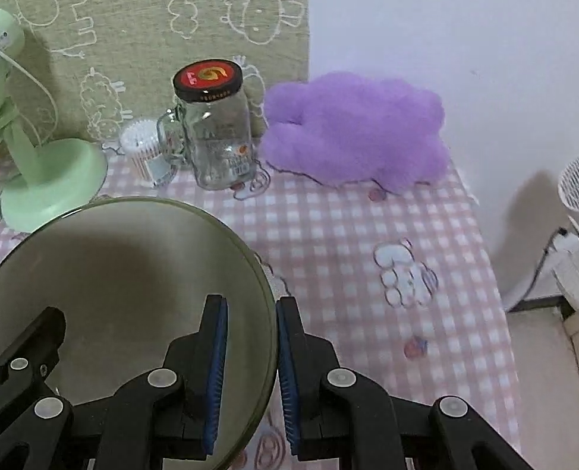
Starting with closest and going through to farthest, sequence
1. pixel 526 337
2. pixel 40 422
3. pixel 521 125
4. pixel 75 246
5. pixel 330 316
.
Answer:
1. pixel 40 422
2. pixel 75 246
3. pixel 330 316
4. pixel 521 125
5. pixel 526 337

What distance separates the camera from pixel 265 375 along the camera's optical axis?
0.10m

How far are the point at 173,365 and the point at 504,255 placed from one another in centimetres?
88.6

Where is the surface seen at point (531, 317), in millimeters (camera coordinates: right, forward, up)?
(880, 1093, -305)

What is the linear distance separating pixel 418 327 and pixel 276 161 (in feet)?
0.80

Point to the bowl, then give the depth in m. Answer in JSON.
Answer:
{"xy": [120, 284], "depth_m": 0.151}

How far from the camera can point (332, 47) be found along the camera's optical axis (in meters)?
0.40

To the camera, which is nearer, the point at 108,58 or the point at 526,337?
the point at 108,58

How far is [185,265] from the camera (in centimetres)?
14.4

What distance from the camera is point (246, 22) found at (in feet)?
1.21

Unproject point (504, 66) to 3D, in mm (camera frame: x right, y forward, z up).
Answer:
(303, 402, 223)

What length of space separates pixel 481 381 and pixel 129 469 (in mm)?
341

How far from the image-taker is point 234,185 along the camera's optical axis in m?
0.44

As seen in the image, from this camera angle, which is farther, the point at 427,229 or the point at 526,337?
the point at 526,337

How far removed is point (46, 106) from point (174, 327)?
477 mm

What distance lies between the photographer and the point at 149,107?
458 mm

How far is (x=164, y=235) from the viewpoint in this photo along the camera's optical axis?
14.4 centimetres

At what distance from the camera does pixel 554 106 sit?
44.6 centimetres
